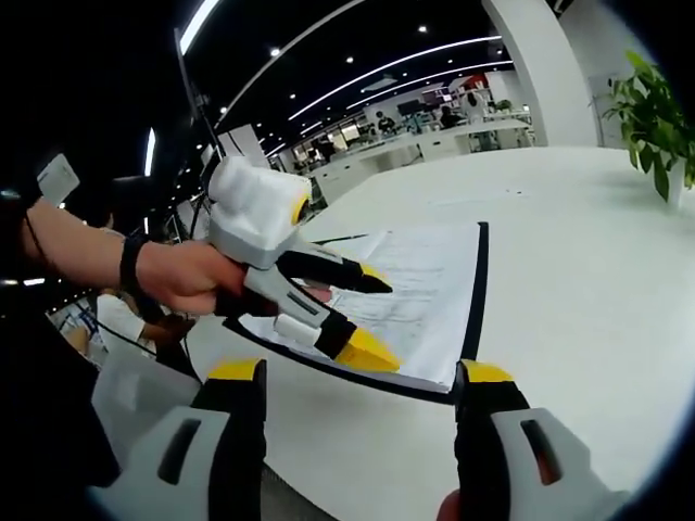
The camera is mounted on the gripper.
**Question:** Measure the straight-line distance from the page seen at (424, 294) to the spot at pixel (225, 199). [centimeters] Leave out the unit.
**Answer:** 23.3

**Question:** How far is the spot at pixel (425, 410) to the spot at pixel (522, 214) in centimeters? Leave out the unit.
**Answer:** 36.9

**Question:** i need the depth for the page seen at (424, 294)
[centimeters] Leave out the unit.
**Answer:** 27.0

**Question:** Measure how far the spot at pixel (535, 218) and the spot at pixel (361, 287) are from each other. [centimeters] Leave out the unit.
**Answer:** 33.0

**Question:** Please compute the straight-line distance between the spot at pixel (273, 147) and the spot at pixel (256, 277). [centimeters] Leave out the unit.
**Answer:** 581.0

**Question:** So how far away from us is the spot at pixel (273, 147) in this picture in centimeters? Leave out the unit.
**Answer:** 479.4

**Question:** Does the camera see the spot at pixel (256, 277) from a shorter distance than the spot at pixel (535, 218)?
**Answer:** Yep.

